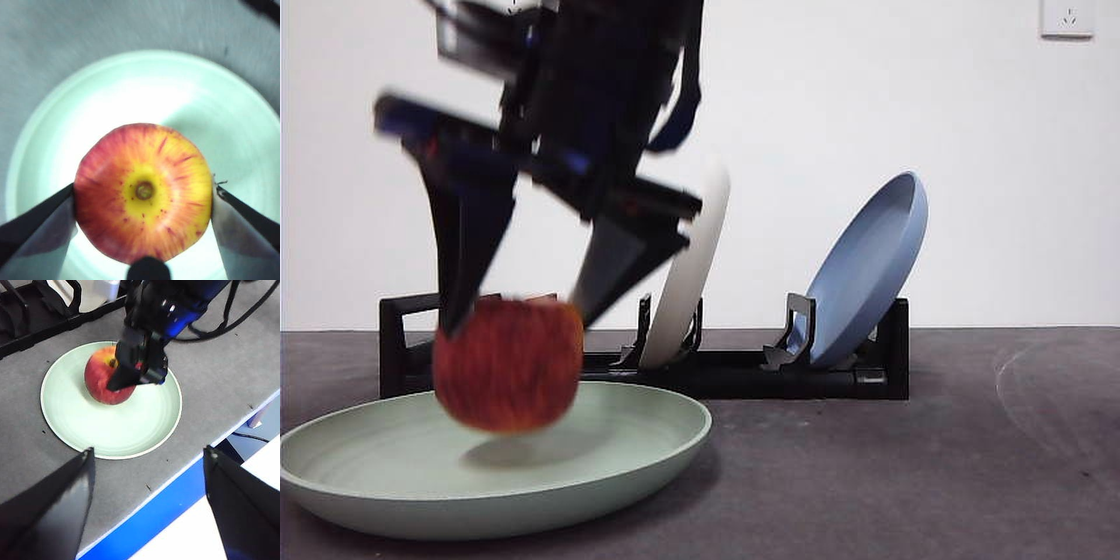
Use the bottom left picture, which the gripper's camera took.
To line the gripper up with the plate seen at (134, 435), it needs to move 2.2 centimetres to the left.
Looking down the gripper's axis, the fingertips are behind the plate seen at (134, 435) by 28.4 centimetres.
